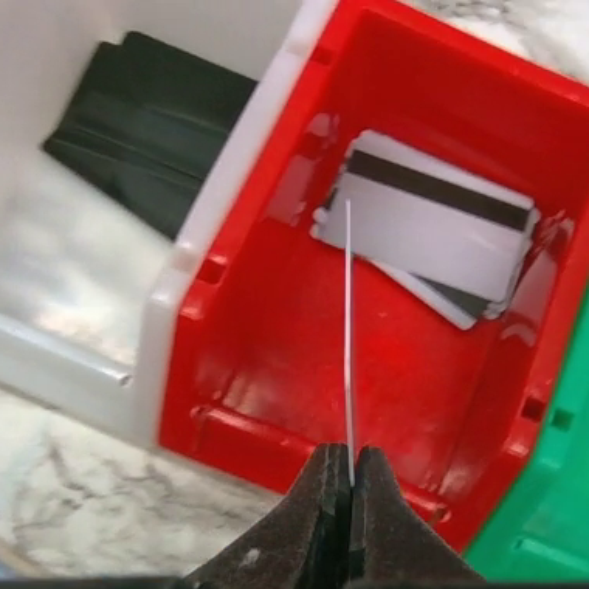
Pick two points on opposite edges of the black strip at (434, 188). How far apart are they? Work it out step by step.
Real span ≈ 8.5 cm
Edges: (349, 159), (527, 221)
Span in the image = √((527 - 349)² + (221 - 159)²) = 188 px
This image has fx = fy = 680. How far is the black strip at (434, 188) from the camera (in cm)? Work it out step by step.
Depth = focal length · real span / span in the image = 680 · 8.5 / 188 = 30.7 cm
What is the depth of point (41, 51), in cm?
27.9
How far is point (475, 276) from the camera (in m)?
0.298
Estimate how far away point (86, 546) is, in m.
0.268
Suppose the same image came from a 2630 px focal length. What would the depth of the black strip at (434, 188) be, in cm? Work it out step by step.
Depth = focal length · real span / span in the image = 2630 · 8.5 / 188 = 118.9 cm
